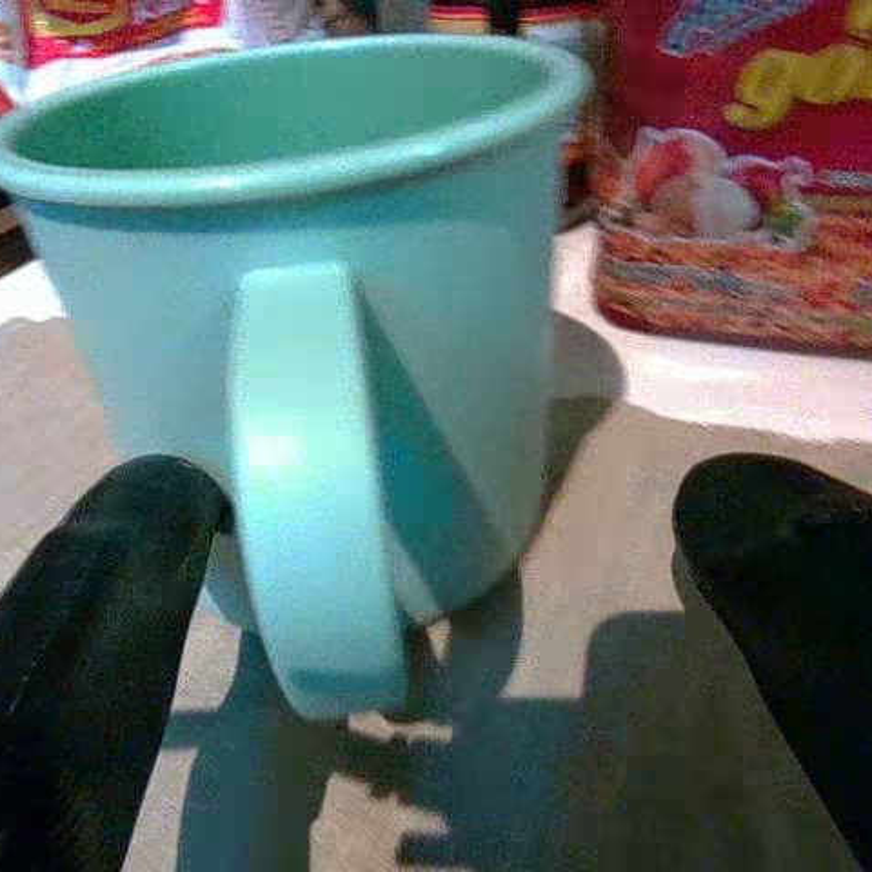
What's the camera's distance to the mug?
~7.4 cm
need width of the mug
~7.1 cm
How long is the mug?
~10.4 cm
